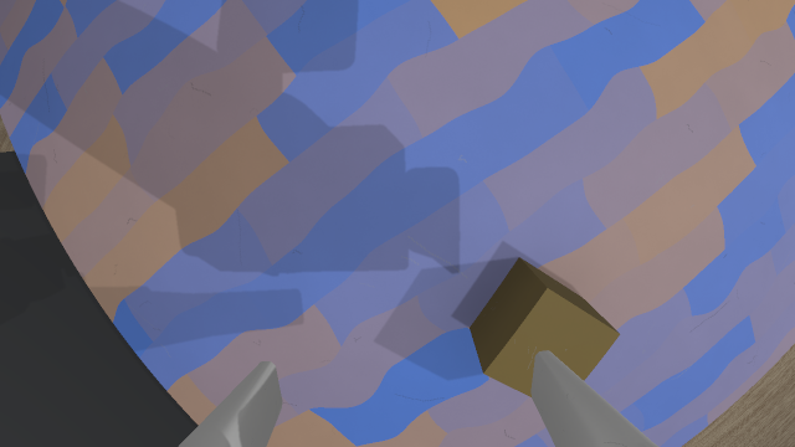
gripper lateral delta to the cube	right by 52 mm
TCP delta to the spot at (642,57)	right by 120 mm, up by 116 mm and forward by 79 mm
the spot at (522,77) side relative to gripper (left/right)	right
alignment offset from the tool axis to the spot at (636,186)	right by 117 mm and up by 51 mm
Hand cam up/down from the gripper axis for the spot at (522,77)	up
